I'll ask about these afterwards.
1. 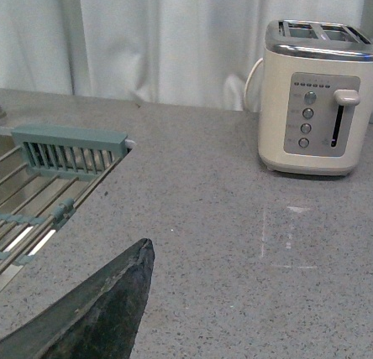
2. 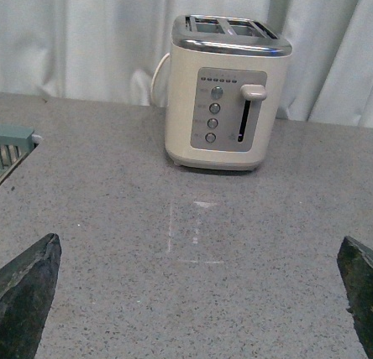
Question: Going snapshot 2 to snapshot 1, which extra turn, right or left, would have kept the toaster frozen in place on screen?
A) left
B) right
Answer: B) right

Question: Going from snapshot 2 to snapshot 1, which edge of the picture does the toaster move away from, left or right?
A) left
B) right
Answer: A) left

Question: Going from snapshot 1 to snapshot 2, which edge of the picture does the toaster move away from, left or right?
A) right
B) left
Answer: A) right

